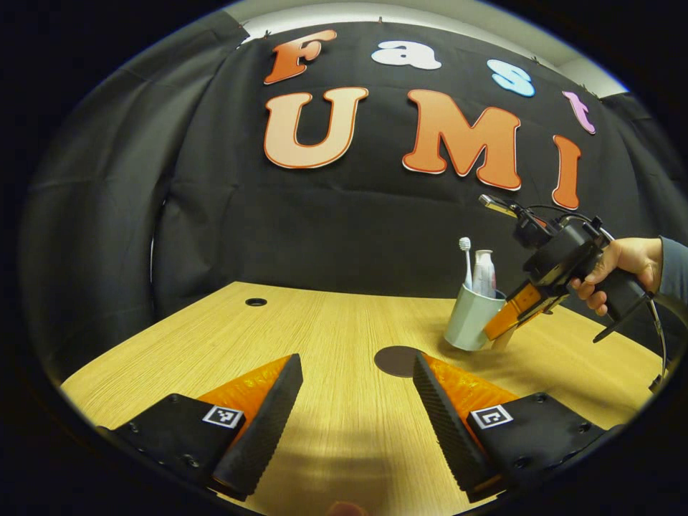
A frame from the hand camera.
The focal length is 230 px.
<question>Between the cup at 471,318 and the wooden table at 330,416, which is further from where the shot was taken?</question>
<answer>The cup, by depth.</answer>
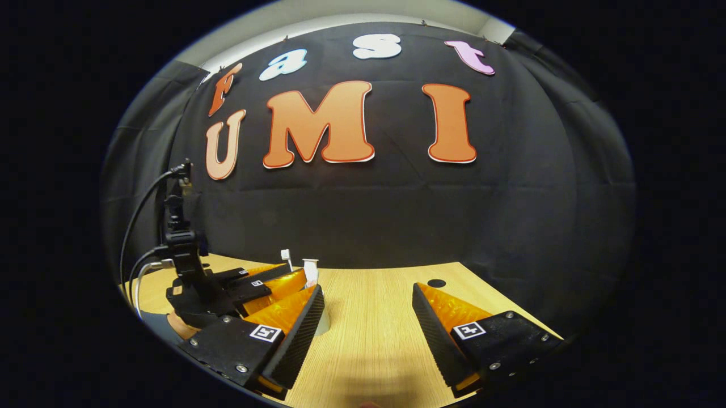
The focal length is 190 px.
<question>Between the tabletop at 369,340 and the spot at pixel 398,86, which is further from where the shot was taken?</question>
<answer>The spot at pixel 398,86, by depth.</answer>
